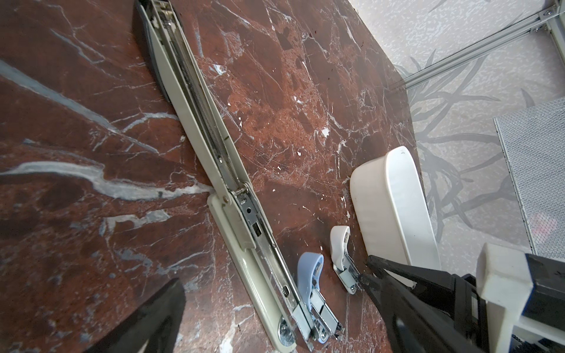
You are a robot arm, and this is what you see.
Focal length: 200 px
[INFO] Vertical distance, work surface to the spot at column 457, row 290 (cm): 12
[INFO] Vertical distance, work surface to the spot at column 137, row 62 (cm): 0
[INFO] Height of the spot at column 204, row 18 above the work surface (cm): 0
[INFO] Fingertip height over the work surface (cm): 8
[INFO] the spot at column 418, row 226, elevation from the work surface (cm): 5
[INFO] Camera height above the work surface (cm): 16
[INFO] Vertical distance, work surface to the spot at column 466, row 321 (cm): 12
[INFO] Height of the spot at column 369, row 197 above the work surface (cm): 4
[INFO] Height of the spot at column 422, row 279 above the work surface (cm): 9
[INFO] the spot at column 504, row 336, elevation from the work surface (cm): 15
